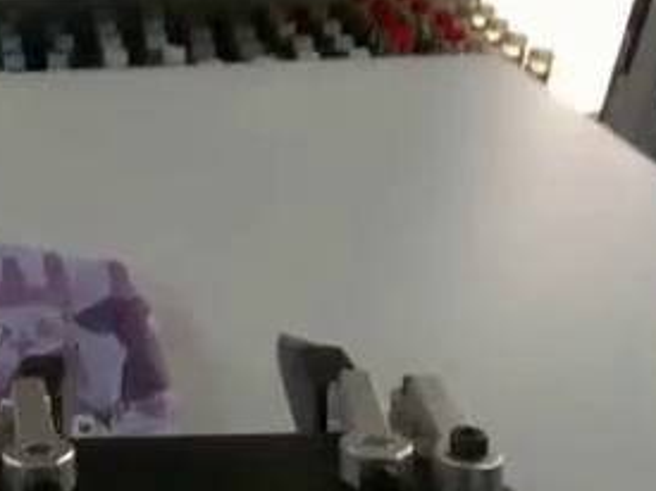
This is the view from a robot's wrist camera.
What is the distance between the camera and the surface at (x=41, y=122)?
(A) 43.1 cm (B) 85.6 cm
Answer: A
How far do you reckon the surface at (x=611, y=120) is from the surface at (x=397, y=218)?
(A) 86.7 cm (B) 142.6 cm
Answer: A
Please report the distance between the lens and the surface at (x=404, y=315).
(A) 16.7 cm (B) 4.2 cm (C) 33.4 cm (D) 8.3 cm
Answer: C
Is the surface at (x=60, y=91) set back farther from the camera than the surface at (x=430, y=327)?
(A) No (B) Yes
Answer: B
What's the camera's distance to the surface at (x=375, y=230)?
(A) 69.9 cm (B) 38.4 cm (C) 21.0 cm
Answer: B
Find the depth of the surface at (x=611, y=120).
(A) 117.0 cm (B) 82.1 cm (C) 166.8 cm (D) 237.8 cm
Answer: A
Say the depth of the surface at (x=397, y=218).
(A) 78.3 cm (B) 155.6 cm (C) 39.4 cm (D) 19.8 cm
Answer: C
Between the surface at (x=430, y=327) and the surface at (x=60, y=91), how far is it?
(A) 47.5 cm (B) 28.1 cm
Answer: B
